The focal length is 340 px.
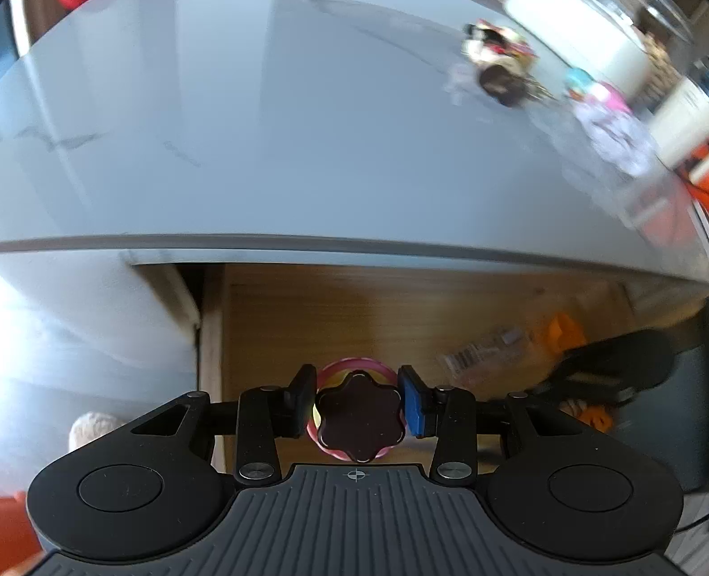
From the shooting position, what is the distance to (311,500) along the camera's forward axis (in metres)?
0.051

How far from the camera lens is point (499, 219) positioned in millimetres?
120

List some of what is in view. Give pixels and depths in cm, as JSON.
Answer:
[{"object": "grey tabletop", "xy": [309, 130], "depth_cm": 11.2}]

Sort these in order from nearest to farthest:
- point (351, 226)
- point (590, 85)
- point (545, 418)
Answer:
point (545, 418)
point (351, 226)
point (590, 85)

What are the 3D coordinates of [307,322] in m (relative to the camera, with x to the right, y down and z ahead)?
(-0.035, 0.026, 0.248)

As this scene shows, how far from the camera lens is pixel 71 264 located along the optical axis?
85 millimetres

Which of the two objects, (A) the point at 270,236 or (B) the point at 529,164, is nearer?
(A) the point at 270,236

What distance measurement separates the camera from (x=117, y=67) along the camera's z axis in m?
0.105

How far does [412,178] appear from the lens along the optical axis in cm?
11.5

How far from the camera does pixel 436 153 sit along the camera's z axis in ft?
0.411

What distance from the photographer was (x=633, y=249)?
0.499ft

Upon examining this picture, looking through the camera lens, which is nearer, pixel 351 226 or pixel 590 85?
pixel 351 226

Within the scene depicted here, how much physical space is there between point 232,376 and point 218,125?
0.171 m

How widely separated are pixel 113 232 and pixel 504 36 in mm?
287

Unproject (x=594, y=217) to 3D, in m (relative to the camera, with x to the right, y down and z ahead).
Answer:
(0.133, -0.040, 0.148)

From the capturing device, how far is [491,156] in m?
0.137

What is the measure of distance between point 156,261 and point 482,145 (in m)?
0.143

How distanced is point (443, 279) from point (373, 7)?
242 mm
